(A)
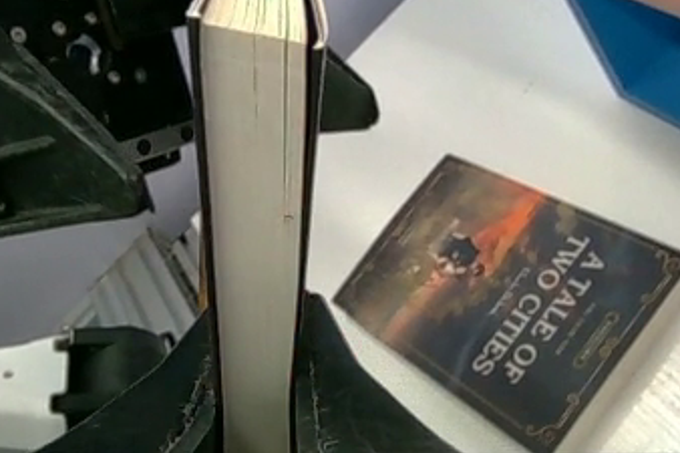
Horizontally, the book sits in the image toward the right.
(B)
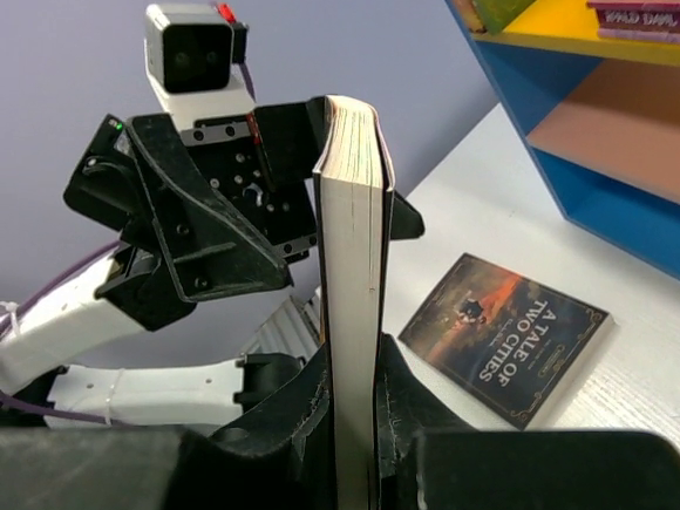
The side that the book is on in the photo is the right.
